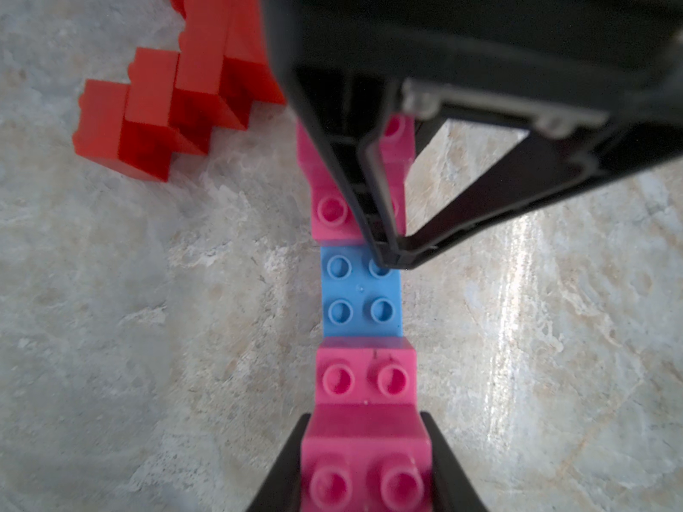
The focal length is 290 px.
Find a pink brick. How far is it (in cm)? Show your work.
Pixel: (367, 445)
Edges: (301, 458), (431, 459)
Size in the image = √((431 - 301)² + (459 - 458)²) = 130 px
Actual size ≈ 3.2 cm
Depth = focal length · actual size / size in the image = 290 · 3.2 / 130 = 7.1 cm
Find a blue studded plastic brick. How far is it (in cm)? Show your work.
Pixel: (361, 287)
Edges: (322, 292), (401, 290)
Size in the image = √((401 - 322)² + (292 - 290)²) = 79 px
Actual size ≈ 3.0 cm
Depth = focal length · actual size / size in the image = 290 · 3.0 / 79 = 11.0 cm
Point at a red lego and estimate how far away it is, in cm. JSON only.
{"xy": [110, 141], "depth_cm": 12.4}
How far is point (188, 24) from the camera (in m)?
0.125
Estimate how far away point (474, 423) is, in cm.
14.9
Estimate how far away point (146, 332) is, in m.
0.151
